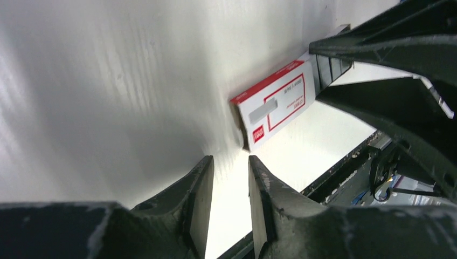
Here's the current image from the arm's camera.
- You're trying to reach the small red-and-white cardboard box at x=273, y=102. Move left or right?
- Looks like right.
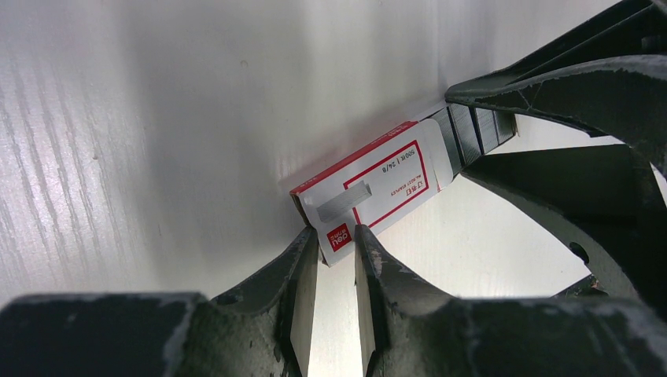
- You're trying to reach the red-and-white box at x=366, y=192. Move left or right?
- Looks like right.
